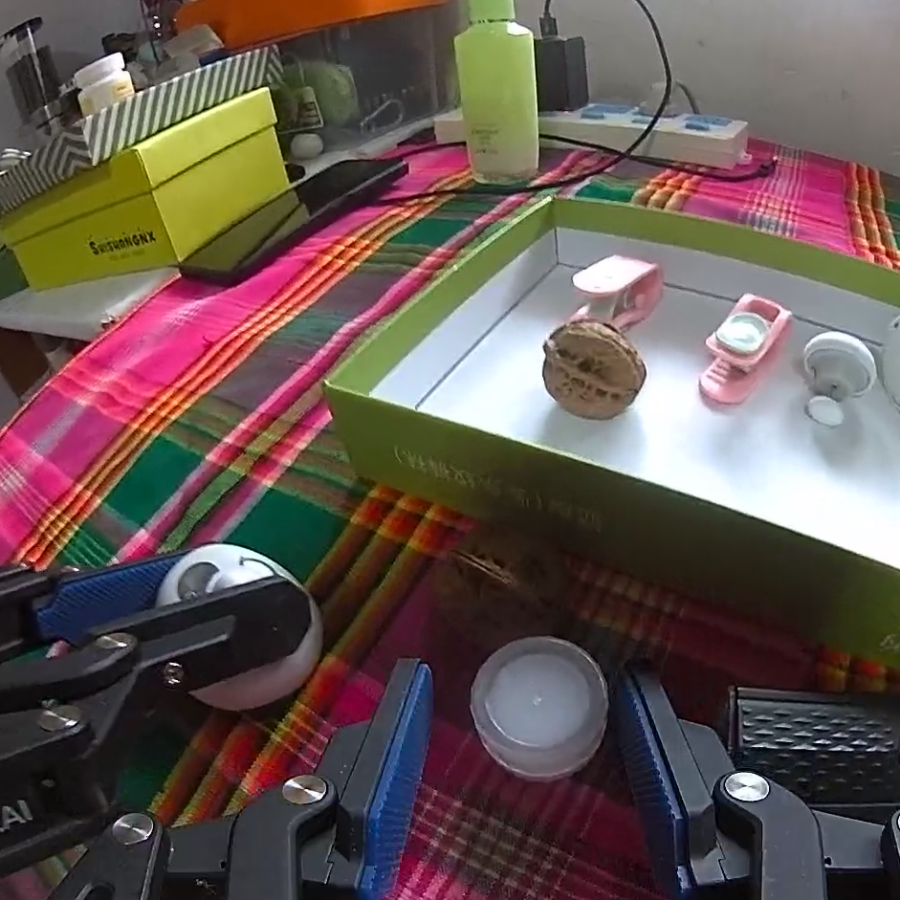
If you cut the photo vertically between the white lid located at 539,717 and the black rectangular gadget located at 867,744, would the black rectangular gadget located at 867,744 be on the left-hand piece?
1. yes
2. no
2
Nudging the black rectangular gadget located at 867,744 so it sits further from the image's vertical centre line means moving it which way, right or left?
1. left
2. right
2
If you crop this photo from the bottom edge upward, is the walnut located at 499,572 the last of the two to be cut away, compared with the black rectangular gadget located at 867,744?
1. yes
2. no
1
